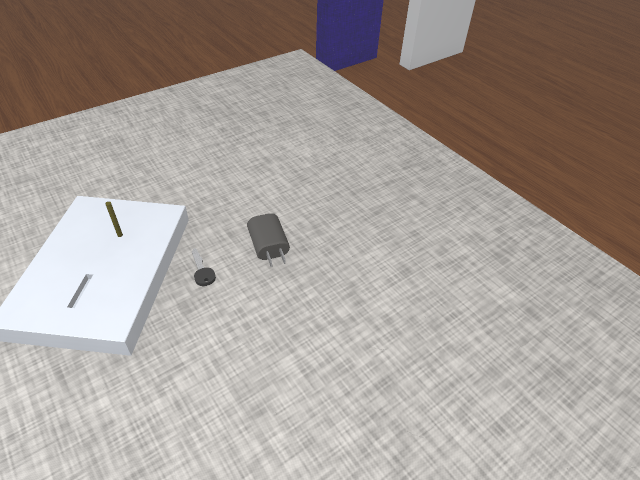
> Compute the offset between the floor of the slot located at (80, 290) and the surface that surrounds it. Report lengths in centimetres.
around 0.7 cm
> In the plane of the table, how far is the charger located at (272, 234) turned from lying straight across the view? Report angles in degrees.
around 71 deg
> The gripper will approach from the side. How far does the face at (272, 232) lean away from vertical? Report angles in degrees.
around 88 deg
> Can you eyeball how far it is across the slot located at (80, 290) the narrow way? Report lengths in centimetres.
around 0.6 cm
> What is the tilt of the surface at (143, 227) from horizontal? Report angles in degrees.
around 0 deg
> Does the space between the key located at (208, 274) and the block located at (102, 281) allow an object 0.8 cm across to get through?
yep
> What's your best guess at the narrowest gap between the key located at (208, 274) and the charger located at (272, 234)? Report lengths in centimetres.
around 4.1 cm
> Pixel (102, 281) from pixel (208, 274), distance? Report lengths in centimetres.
around 8.8 cm
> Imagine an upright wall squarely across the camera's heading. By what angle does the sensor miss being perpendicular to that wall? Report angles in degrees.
around 44 deg
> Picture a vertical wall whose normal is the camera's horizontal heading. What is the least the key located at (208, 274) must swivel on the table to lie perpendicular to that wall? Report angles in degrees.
around 26 deg
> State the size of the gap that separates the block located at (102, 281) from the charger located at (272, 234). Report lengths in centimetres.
around 6.3 cm
